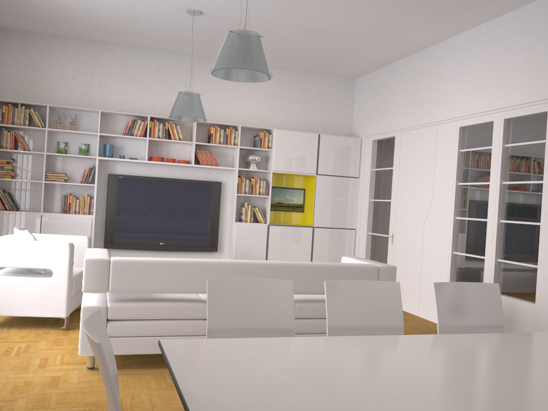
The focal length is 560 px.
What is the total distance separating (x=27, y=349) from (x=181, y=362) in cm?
315

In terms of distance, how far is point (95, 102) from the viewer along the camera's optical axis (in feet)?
26.6

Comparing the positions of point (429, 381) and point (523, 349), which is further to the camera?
point (523, 349)

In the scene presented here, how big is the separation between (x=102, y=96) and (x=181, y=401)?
7119 millimetres

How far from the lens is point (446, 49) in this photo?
6.89 meters

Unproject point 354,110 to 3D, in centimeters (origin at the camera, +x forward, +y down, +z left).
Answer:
(933, -160, -134)

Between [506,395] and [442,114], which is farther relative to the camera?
[442,114]

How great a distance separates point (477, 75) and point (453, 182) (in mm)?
1256

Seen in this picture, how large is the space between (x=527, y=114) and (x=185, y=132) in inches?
190

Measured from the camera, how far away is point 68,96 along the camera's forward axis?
26.2 feet

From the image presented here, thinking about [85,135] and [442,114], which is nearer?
[442,114]

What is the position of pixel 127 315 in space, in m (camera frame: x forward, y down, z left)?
(4.23, 0.83, 1.11)

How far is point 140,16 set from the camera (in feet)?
22.2

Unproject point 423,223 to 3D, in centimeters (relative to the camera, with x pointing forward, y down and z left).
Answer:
(714, 23, -193)

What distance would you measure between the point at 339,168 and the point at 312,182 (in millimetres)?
483

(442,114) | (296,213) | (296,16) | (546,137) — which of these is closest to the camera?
(546,137)

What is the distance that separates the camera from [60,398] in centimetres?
361

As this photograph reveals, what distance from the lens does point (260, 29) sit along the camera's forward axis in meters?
6.98

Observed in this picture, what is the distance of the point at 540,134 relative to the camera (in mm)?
5386

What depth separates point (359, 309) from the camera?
10.3ft

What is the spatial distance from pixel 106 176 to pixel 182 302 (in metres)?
4.26

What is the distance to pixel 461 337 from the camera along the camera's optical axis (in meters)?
2.80

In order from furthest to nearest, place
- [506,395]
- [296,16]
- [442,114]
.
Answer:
[442,114] → [296,16] → [506,395]
